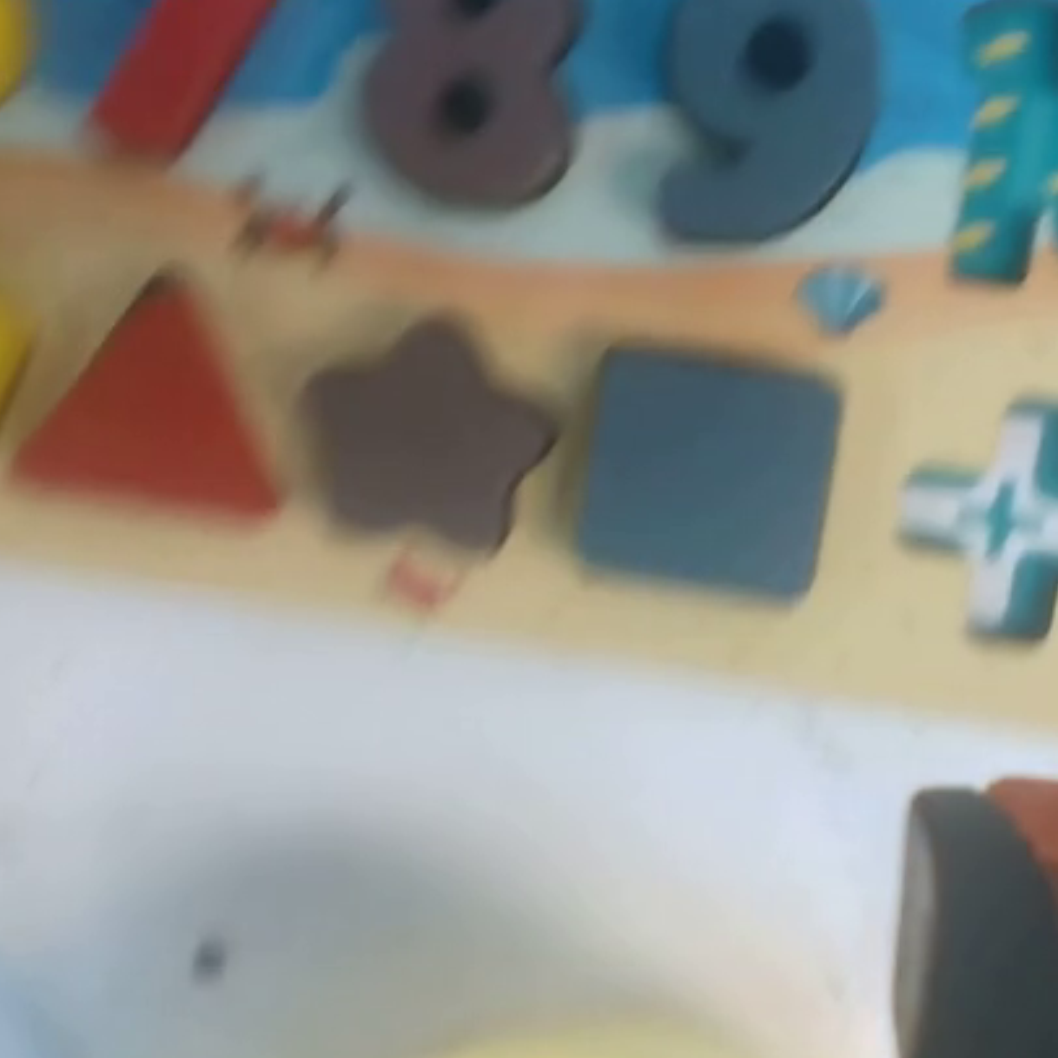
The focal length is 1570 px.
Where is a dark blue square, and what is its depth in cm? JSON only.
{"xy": [707, 488], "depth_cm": 21.9}
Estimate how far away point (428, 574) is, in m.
0.23
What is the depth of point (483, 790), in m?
0.23
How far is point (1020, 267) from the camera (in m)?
0.22
